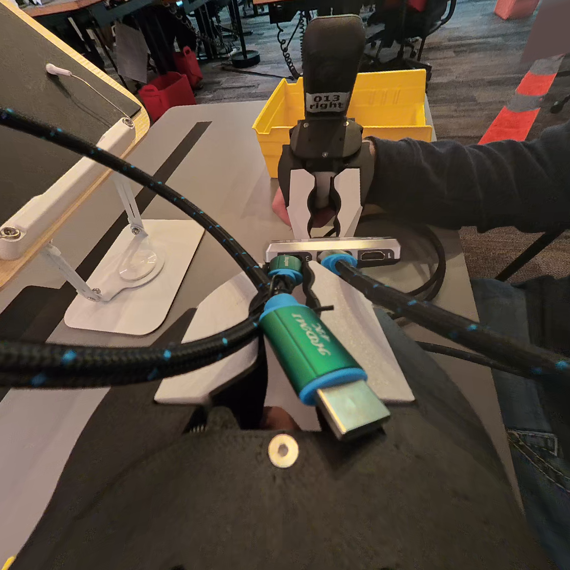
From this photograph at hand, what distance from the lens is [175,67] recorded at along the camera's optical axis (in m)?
2.75

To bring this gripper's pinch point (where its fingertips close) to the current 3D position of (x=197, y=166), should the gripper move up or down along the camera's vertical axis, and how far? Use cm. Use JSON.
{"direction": "up", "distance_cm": 26.6}

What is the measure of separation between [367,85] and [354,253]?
522 mm

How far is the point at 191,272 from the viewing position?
386 millimetres

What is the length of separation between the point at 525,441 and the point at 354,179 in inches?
12.09

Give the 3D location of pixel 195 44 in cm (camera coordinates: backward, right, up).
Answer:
(-286.4, -107.6, 287.5)

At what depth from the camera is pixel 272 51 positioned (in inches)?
130.08

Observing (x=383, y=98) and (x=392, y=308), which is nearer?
(x=392, y=308)

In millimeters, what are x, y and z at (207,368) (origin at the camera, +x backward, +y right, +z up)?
(-70, -23, -25)

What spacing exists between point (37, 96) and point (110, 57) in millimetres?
3939

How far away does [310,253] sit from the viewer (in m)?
0.16

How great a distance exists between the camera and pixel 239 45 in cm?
346.1

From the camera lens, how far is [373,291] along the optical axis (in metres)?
0.08

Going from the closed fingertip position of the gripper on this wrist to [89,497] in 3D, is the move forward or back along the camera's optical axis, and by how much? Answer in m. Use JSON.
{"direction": "back", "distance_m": 0.097}

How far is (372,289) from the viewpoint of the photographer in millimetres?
82

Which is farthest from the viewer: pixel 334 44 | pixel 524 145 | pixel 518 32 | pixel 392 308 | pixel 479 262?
pixel 518 32

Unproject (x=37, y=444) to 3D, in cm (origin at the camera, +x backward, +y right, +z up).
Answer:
(-27.4, -28.3, -18.3)

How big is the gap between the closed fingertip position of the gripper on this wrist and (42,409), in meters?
0.37

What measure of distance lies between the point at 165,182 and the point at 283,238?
13.17 inches

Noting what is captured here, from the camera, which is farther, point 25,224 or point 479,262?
point 479,262

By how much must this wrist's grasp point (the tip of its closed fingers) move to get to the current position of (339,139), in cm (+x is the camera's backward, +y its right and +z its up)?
(-9.6, 5.5, 13.5)

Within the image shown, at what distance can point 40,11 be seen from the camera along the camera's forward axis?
4.784 ft

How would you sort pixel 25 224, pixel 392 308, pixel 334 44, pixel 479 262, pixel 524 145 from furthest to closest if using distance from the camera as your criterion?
pixel 479 262 → pixel 524 145 → pixel 25 224 → pixel 334 44 → pixel 392 308

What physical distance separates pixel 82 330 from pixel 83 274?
115 millimetres

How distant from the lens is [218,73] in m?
3.07

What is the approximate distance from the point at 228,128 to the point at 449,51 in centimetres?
336.0

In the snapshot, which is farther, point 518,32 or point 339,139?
point 518,32
